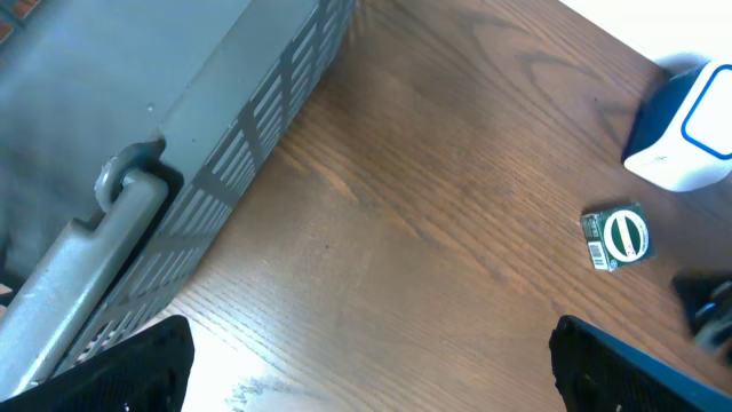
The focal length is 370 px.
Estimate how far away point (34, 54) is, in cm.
34.7
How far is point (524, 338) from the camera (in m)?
0.399
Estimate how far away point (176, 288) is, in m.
0.318
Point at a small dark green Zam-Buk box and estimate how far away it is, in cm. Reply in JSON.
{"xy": [615, 227], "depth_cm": 40.6}
